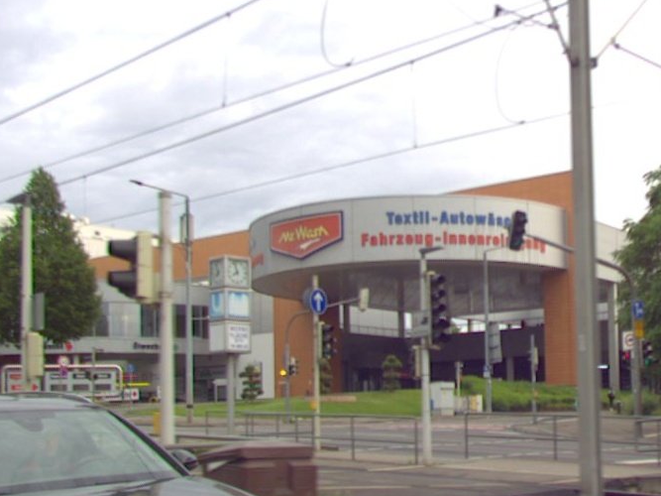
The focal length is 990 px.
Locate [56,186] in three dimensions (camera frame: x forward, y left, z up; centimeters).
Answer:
(6210, 1581, 333)

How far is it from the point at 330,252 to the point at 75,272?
74.5 ft

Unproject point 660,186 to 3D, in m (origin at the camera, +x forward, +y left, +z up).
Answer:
(52.25, -17.87, 3.28)

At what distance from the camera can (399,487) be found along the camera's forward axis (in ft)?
48.7

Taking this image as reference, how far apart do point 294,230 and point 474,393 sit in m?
20.8

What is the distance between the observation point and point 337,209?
7698cm

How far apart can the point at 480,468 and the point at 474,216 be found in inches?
2310

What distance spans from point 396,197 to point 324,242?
21.6 ft

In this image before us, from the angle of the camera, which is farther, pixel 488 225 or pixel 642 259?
pixel 488 225

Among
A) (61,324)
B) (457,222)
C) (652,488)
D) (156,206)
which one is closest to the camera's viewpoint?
(156,206)

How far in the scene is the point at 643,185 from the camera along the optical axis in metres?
54.1

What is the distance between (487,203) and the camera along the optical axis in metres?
75.7

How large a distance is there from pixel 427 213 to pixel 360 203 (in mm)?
5166

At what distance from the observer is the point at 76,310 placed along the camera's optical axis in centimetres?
6006

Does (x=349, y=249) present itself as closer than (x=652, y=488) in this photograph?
No

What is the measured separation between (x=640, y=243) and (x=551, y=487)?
121 ft

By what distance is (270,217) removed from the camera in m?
82.0

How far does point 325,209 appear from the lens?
77.5 metres

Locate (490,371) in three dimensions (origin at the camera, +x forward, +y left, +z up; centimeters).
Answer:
(6093, -1004, -747)

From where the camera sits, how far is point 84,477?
20.4 ft

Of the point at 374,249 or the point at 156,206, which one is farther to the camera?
the point at 374,249

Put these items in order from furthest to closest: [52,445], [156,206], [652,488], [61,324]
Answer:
1. [61,324]
2. [652,488]
3. [156,206]
4. [52,445]

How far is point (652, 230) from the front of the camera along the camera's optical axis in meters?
48.0
